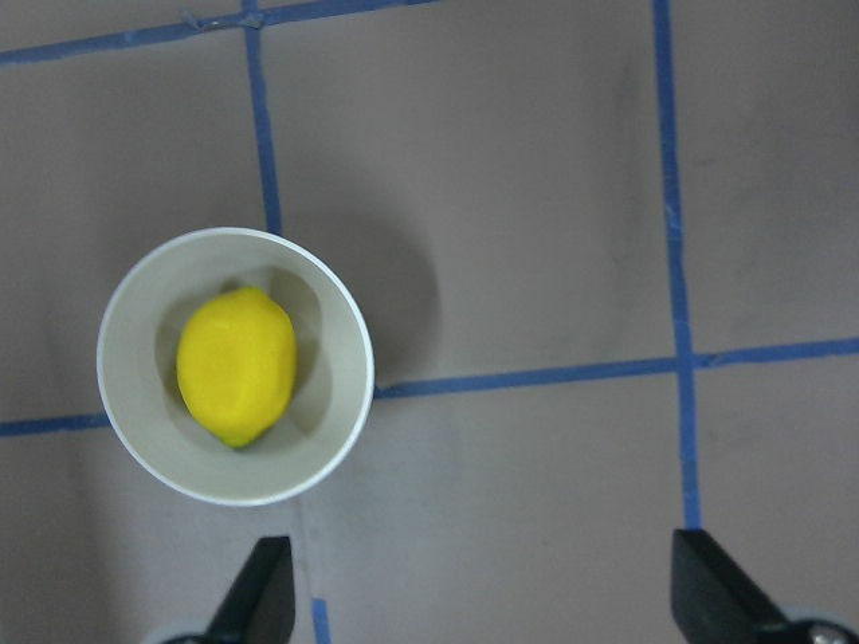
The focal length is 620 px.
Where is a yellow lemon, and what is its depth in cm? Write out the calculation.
Location: (236, 342)
Edges: (190, 411), (286, 315)
Span in pixels = sqrt((286 - 190)**2 + (411 - 315)**2) = 136 px
Actual span ~ 7.5 cm
Distance = focal length * actual span / span in pixels = 620 * 7.5 / 136 = 34.2 cm
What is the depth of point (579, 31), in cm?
36.6
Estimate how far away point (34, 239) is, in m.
0.404
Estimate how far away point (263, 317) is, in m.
0.349
